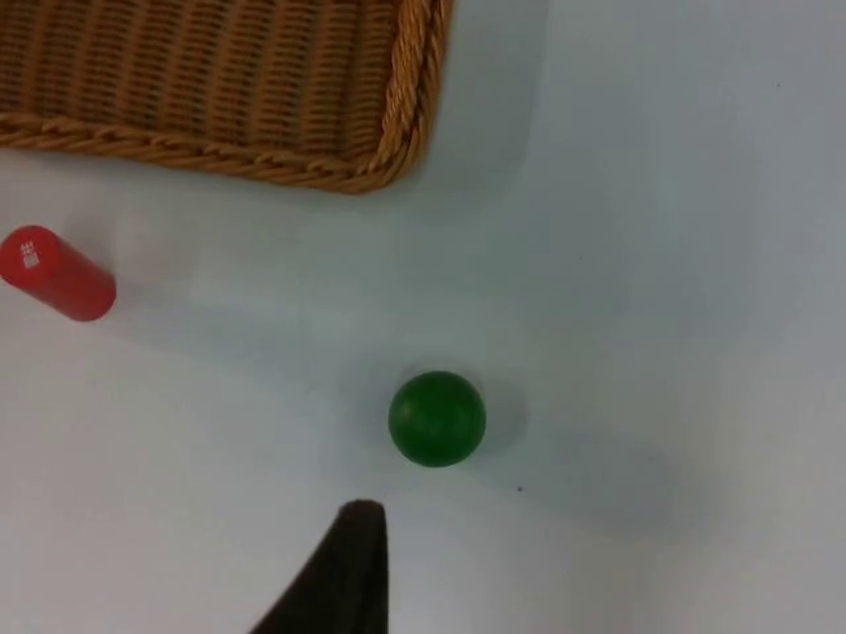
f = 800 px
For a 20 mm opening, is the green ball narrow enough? No
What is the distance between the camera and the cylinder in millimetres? 358 mm
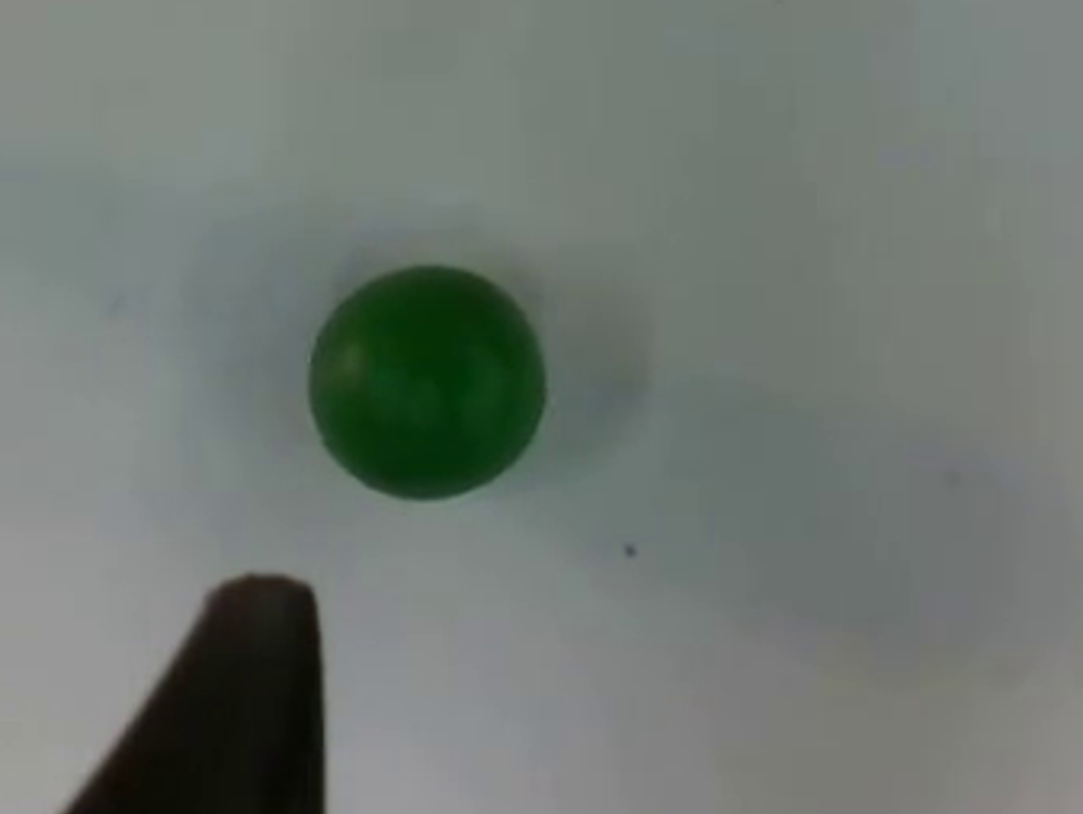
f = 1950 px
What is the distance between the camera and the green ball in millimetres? 349 mm
